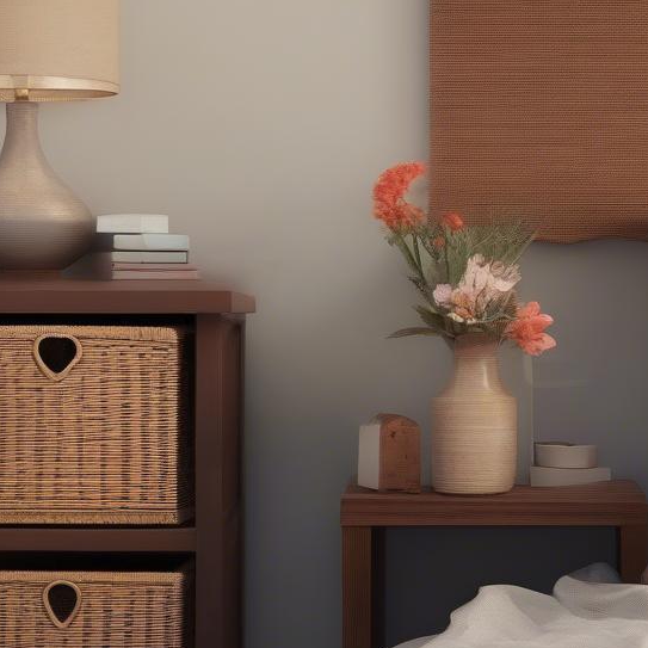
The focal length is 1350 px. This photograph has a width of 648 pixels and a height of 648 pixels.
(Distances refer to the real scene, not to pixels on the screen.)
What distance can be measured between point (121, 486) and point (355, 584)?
455mm

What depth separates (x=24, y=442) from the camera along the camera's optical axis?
2411 millimetres

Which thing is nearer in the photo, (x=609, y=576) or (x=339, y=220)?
(x=609, y=576)

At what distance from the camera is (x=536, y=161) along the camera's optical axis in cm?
279

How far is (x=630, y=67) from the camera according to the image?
9.11 feet

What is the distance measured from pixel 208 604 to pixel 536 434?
0.84 m

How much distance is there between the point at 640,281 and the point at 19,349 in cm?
128

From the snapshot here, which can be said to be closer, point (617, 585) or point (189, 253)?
point (617, 585)

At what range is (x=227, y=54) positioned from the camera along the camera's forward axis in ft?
9.39

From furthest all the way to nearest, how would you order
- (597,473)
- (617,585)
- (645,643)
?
(597,473), (617,585), (645,643)

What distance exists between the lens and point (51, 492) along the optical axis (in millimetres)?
2408

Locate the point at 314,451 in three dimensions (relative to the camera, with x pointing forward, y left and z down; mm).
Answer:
(2870, 20, 273)

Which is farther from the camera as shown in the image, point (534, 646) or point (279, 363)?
point (279, 363)

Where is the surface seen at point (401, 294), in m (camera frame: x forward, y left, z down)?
(2.86, -0.17, -0.06)

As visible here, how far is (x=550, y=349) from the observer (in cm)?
279

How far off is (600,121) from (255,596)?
124 cm

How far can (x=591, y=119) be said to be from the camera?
2787 mm

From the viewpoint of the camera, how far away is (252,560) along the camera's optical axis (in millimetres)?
2871

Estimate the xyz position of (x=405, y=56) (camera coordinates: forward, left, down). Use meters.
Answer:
(2.84, -0.17, -0.56)

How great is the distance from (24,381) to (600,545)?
1.24m

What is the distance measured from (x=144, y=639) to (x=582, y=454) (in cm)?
92

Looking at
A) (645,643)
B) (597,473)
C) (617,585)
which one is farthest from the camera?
(597,473)

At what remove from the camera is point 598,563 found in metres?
2.48
